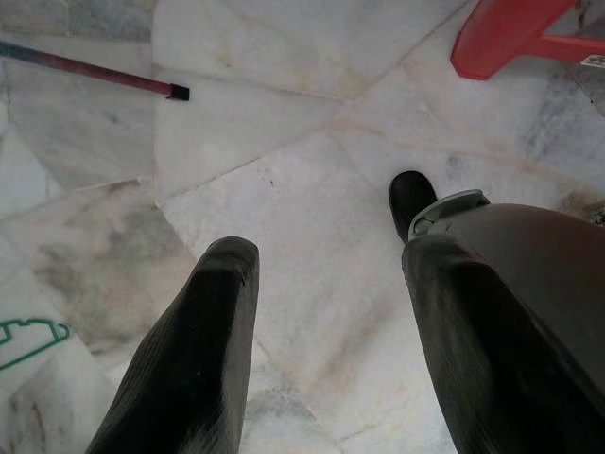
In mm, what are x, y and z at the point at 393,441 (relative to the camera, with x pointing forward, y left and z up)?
(655, -149, -367)

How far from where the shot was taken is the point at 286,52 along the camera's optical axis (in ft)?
2.00

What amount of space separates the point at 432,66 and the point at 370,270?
0.33 m

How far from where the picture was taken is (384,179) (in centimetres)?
61.0

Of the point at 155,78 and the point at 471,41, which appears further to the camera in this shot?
the point at 155,78

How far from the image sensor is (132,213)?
2.263 feet

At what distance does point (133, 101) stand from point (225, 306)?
0.70 m

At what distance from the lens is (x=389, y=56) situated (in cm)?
58.7

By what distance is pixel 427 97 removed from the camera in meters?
0.58

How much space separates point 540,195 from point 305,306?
40.5 cm

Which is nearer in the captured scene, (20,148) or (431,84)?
(431,84)

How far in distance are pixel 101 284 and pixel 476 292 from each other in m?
0.78

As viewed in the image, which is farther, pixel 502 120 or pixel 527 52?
pixel 502 120

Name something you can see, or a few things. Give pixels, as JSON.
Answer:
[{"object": "green hanger", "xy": [28, 339]}]

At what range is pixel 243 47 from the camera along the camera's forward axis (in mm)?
619

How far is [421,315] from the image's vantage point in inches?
3.50

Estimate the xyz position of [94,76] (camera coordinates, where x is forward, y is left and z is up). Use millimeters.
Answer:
(533, 296, 210)

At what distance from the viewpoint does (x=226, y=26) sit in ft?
2.03
